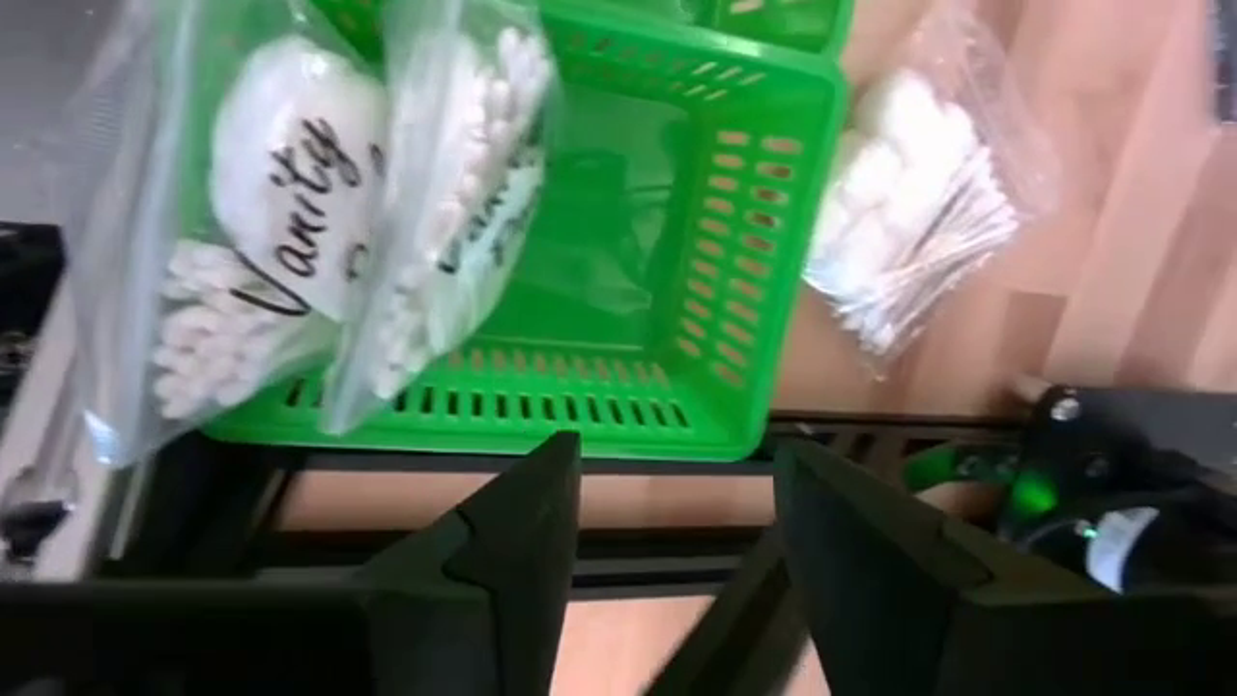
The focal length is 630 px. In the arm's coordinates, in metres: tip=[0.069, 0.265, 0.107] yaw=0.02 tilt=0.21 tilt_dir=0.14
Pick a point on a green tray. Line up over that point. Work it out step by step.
Green tray: at (692, 138)
Spot straight below the gripper: (579, 293)
Error right in the picture ≈ 0.038 m
Error up in the picture ≈ 0.052 m
Picture right, in the arm's axes = (cos(yaw), sin(yaw)) = (cos(0.02), sin(0.02)) = (1.000, 0.020)
Picture up, in the arm's axes = (-sin(yaw), cos(yaw)) = (-0.020, 1.000)
Move = error right * picture right + error up * picture up = 0.038 * (1.000, 0.020) + 0.052 * (-0.020, 1.000) = (0.037, 0.053) m
Target = tip + move = (0.069, 0.265) + (0.037, 0.053) = (0.106, 0.318) m
Length of the move = sqrt(0.037^2 + 0.053^2) = 0.065 m
Lined up already (within 0.02 m)? 0.065 >= 0.02, so no
